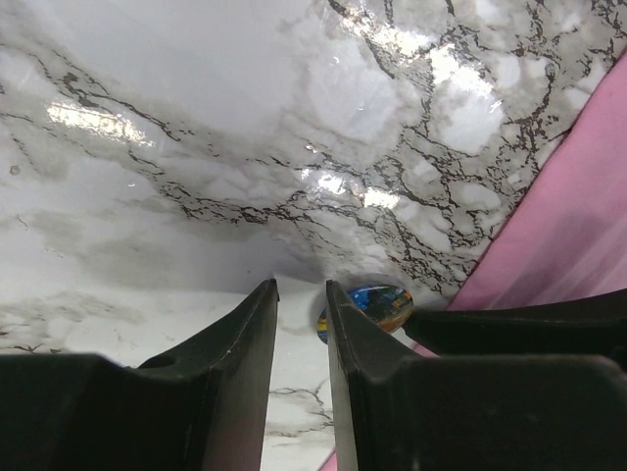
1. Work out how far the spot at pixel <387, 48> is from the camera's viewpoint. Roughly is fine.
111 mm
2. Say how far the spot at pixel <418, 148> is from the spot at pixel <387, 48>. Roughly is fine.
35 mm
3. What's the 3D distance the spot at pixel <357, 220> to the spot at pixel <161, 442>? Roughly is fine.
105 mm
